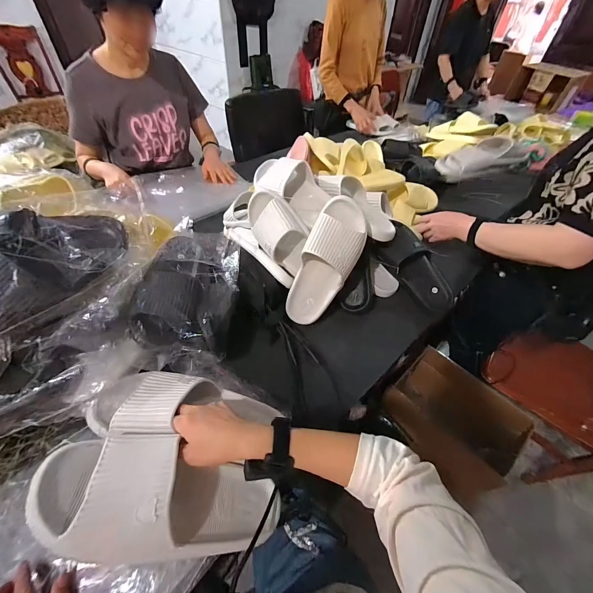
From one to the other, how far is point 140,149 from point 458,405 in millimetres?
1564

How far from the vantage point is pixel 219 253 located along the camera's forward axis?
55.3 cm

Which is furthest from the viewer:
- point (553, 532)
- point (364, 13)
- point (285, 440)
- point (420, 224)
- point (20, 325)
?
point (364, 13)

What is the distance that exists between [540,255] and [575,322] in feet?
1.00

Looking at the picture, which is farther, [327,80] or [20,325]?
[327,80]

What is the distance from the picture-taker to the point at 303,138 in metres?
0.95

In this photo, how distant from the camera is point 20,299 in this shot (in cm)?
39.8

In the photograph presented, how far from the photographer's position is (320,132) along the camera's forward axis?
5.570 ft

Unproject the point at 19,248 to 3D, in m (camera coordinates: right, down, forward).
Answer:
(-0.408, -0.071, 0.415)

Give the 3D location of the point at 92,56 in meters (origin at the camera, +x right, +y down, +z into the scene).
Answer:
(-0.617, -0.728, 0.855)

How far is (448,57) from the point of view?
204.5 centimetres

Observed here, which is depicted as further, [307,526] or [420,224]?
[420,224]

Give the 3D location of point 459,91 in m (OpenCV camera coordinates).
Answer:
(1.235, -1.555, 2.143)

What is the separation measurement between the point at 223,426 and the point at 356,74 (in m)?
1.76

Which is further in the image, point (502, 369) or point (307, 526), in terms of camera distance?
point (502, 369)

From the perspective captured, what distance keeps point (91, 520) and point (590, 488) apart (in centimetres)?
171.0

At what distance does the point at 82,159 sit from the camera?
3.299ft

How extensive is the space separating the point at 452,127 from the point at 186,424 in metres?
1.39

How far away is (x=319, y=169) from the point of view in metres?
1.06

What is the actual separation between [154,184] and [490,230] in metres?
1.03

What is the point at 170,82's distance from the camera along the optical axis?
3.251 feet

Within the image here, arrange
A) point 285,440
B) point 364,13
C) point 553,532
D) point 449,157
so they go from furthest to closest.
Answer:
point 364,13 → point 553,532 → point 449,157 → point 285,440

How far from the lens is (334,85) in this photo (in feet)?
4.73
